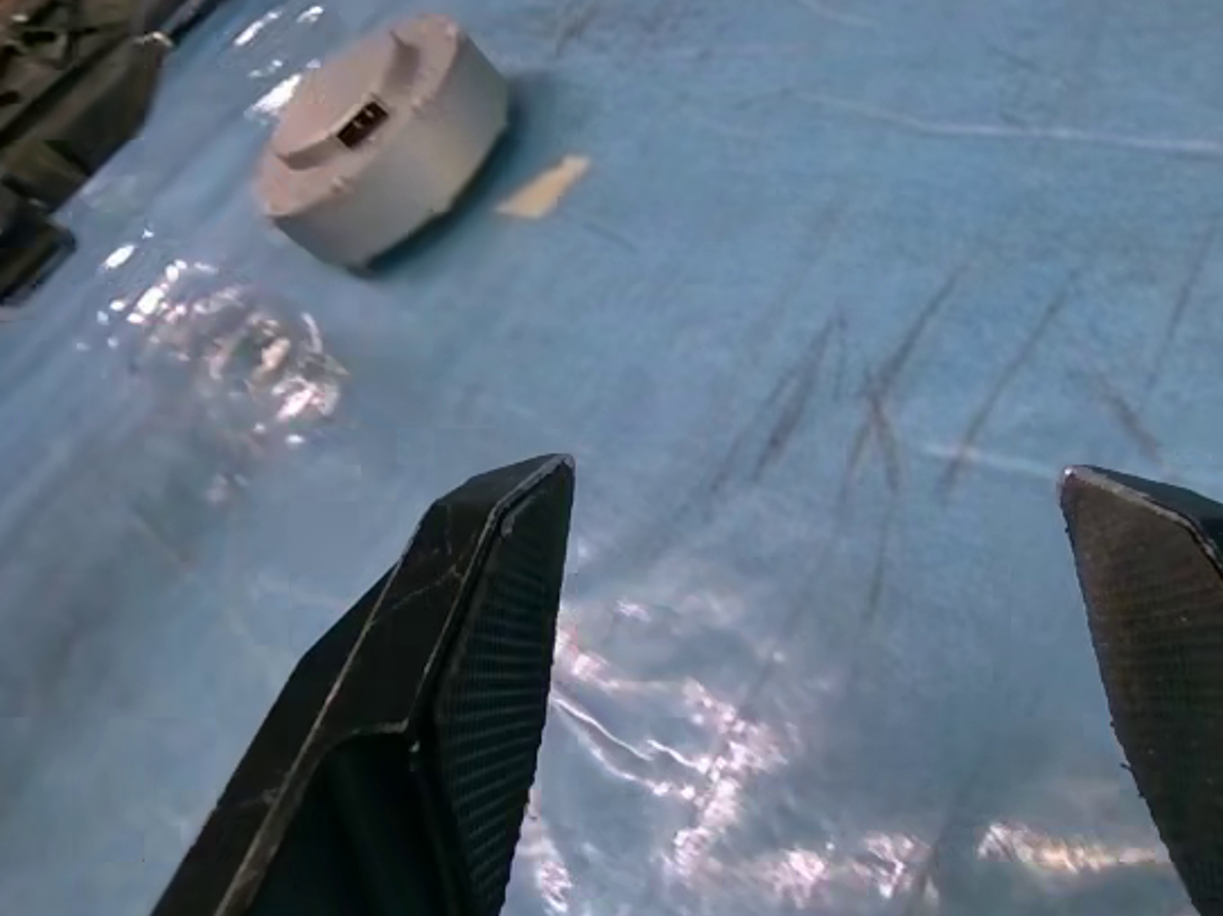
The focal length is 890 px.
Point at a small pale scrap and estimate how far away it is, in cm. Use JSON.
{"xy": [535, 188], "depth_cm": 27.2}
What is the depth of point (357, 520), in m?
0.230
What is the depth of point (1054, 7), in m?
0.202
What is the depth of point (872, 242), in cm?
19.1
